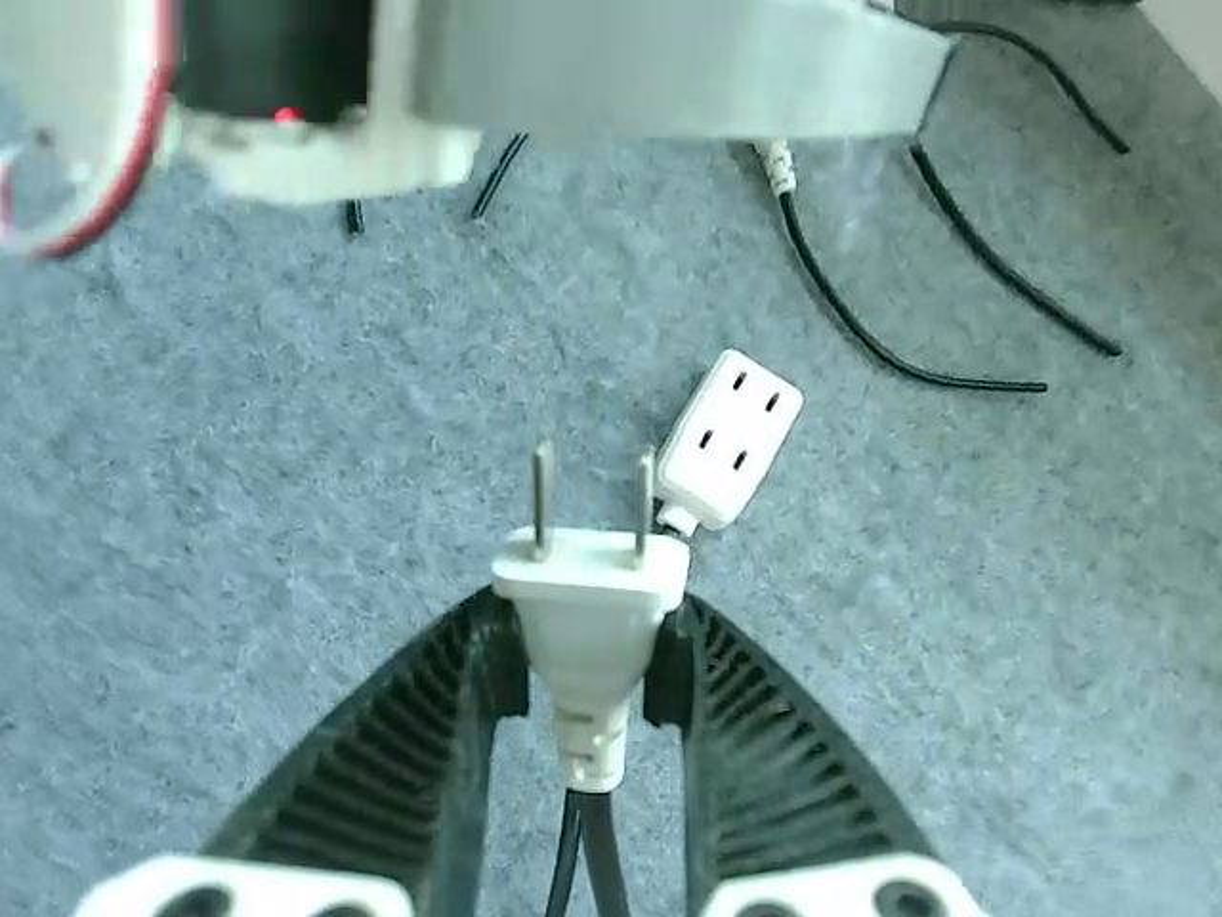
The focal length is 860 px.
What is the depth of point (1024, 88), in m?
0.338
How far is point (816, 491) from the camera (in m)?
0.279
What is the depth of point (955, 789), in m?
0.270
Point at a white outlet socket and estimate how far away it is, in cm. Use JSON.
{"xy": [736, 432], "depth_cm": 25.6}
